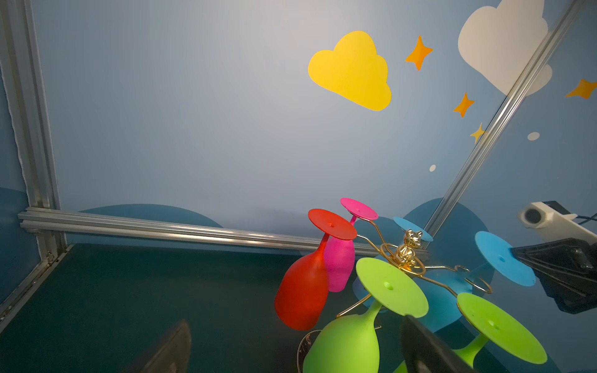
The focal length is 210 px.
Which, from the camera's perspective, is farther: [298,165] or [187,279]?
[298,165]

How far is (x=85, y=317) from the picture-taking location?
1.202 feet

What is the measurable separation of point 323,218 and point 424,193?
2.293 feet

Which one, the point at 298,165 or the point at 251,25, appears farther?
the point at 298,165

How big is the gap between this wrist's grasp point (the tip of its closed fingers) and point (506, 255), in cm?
35.6

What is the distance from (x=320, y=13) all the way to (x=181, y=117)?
35.8 centimetres

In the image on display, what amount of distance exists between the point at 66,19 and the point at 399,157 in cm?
80.0

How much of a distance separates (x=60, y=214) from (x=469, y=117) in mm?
1134

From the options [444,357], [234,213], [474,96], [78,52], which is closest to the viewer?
[444,357]

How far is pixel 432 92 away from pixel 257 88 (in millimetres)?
504

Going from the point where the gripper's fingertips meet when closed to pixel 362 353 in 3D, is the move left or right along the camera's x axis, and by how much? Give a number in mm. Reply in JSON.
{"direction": "right", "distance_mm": 70}

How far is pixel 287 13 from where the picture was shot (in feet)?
1.38

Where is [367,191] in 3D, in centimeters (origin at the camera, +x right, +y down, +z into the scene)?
(24.8, -4.8, 71.1)

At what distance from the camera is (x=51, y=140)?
407 mm

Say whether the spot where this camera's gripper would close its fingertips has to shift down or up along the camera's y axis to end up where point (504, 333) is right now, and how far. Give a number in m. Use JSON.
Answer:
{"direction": "down", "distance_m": 0.063}

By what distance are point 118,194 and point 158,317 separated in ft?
0.92

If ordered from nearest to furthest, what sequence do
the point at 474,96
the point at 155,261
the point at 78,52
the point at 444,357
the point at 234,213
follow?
the point at 444,357, the point at 78,52, the point at 155,261, the point at 234,213, the point at 474,96

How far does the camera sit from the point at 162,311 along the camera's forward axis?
0.42 m

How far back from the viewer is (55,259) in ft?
1.53

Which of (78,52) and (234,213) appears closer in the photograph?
(78,52)

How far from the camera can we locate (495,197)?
28.37 inches

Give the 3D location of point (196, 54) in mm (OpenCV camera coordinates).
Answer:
(-192, -279, 409)

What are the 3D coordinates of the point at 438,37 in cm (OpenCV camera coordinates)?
(36.8, -40.5, 53.6)

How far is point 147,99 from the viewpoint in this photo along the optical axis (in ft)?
1.38

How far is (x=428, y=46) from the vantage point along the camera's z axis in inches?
21.17

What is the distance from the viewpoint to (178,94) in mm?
431

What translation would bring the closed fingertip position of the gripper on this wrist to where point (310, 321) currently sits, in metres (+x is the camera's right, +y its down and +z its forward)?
(0.026, 0.109, 0.222)
